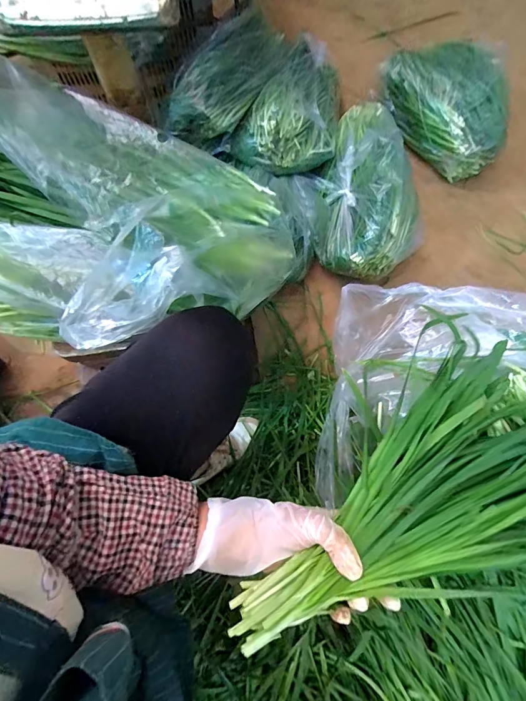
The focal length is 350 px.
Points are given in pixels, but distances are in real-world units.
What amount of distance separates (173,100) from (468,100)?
72.4cm

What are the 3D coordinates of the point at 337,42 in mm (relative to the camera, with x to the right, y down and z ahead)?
(257, -1061, 1199)

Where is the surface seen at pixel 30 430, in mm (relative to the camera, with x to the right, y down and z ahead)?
(-217, 74, 324)

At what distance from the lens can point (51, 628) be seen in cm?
22.5

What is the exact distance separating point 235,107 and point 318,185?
0.277m

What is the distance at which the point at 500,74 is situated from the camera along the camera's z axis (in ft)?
2.747

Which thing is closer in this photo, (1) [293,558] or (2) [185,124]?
(1) [293,558]

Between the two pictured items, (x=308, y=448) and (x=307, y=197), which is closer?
(x=308, y=448)

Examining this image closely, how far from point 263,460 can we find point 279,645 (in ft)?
0.903

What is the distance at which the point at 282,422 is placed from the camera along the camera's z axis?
0.733 metres

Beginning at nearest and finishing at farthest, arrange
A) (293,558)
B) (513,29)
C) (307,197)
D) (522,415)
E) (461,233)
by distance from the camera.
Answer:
(293,558) → (522,415) → (307,197) → (461,233) → (513,29)

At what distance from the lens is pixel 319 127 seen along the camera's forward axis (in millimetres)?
872

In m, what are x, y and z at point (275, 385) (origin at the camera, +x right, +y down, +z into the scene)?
(0.027, 0.077, 0.761)

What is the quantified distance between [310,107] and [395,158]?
293 millimetres

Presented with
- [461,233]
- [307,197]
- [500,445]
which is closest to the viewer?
[500,445]

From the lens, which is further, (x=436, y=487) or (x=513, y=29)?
(x=513, y=29)

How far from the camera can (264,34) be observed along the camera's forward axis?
919 millimetres

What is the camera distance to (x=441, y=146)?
0.898 metres

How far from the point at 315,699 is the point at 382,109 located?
1.222m

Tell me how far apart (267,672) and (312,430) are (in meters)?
0.367

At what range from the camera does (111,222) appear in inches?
16.76

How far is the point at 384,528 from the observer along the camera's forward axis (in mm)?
324

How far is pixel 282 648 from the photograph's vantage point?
1.604ft
